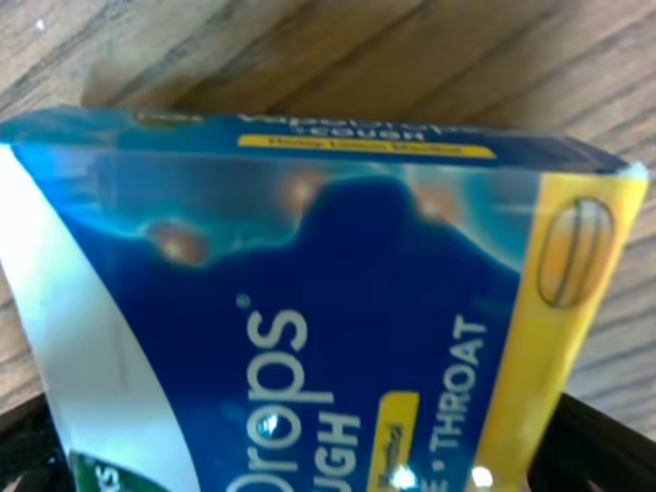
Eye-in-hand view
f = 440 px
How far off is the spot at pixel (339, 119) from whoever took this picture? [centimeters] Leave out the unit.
7.9
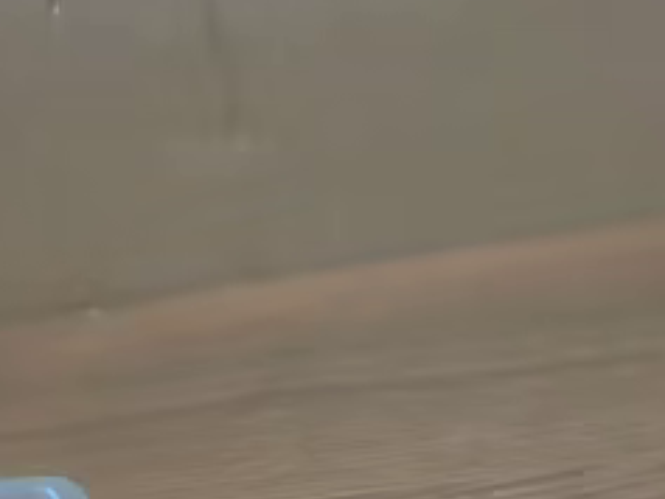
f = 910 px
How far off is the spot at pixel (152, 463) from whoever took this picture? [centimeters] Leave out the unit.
46.1
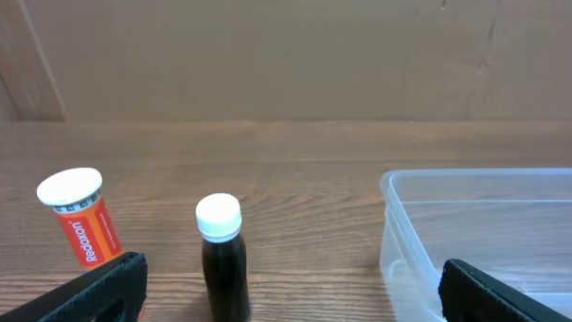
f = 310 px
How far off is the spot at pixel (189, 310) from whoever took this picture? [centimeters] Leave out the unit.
26.3
